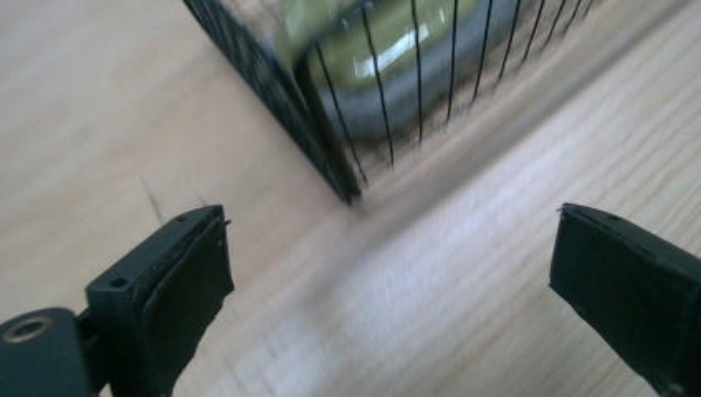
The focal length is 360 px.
### How far apart are the point at (273, 364) and the point at (604, 40) in real space, point to point? Measure in millimeters.
Straight line: 193 millimeters.

### In this picture, how far from the camera is the point at (543, 338)? Measure in millimeters.
117 millimeters, roughly.

### depth from camera for the point at (273, 364)
Measure in millimeters.
I'd say 131 millimeters.

### which one closer to camera, the point at (604, 40) or the point at (364, 298)?
It's the point at (364, 298).

### Estimate the true distance between the point at (543, 338) and the point at (639, 65). Measure in millimeters.
My estimate is 121 millimeters.

### please estimate depth for the point at (381, 224)
Measure in millimeters.
144 millimeters or so.

### Compute the depth of the point at (639, 65) in camera coordinates. Measure in millimeters.
Its depth is about 149 millimeters.

